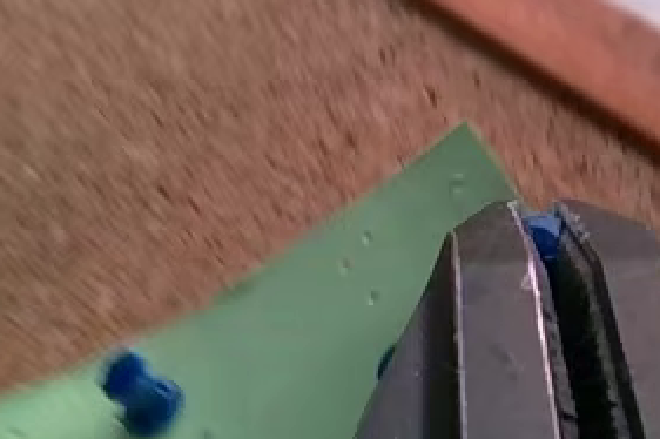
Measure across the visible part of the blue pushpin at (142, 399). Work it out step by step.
Real size ~ 1.1 cm
Opposite edges: (109, 366), (168, 425)
Size in the image = sqrt((168 - 109)**2 + (425 - 366)**2) = 83 px
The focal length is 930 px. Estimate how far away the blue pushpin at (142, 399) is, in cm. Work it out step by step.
Depth = focal length * real size / size in the image = 930 * 1.1 / 83 = 12.3 cm
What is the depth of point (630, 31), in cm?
14.2
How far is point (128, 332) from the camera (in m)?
0.123
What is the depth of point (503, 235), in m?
0.085
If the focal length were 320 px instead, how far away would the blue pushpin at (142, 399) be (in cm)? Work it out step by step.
Depth = focal length * real size / size in the image = 320 * 1.1 / 83 = 4.2 cm
